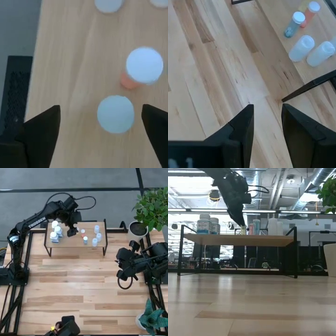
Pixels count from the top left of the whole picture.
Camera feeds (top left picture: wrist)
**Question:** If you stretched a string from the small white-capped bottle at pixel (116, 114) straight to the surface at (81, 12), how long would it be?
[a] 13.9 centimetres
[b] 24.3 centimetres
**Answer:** [a] 13.9 centimetres

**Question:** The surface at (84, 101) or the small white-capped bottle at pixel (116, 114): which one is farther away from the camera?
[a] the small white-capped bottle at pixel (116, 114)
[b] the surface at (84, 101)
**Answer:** [b] the surface at (84, 101)

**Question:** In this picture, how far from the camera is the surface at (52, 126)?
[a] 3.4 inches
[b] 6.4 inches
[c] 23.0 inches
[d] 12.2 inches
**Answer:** [a] 3.4 inches

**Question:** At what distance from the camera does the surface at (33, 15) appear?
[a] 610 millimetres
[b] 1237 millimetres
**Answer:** [b] 1237 millimetres

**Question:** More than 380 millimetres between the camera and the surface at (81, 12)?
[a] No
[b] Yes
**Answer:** [a] No

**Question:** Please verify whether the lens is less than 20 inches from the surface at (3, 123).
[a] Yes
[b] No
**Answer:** [b] No

